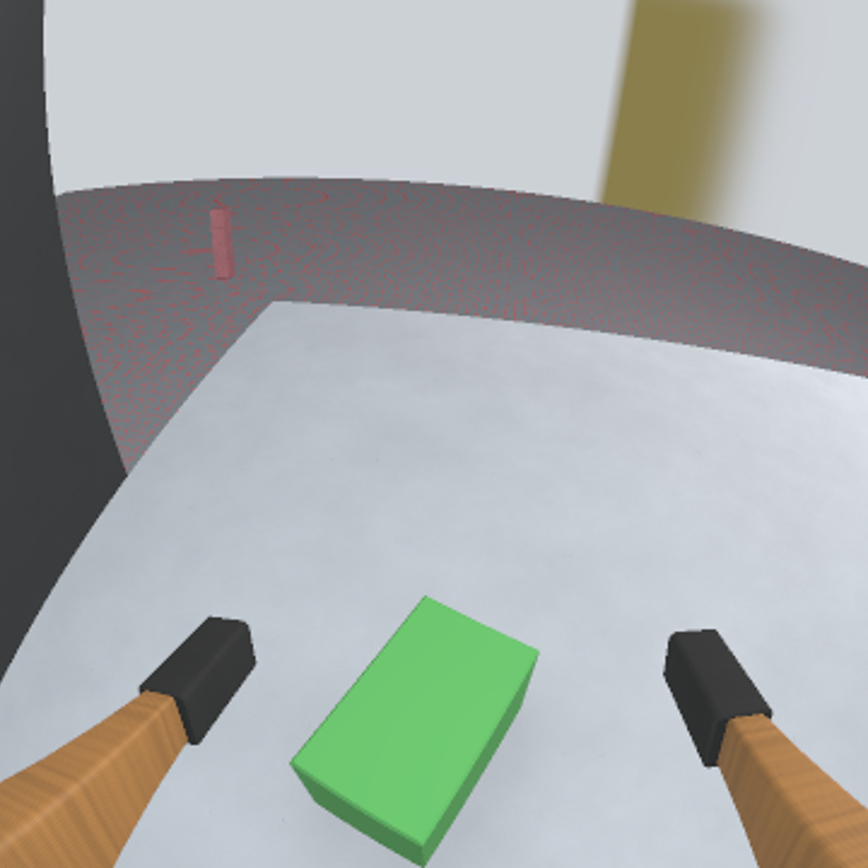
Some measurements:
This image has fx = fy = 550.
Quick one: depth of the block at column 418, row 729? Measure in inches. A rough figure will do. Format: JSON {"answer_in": 6}
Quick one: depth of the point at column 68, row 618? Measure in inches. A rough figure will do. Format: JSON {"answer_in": 8}
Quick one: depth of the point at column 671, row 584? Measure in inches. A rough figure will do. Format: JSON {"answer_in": 11}
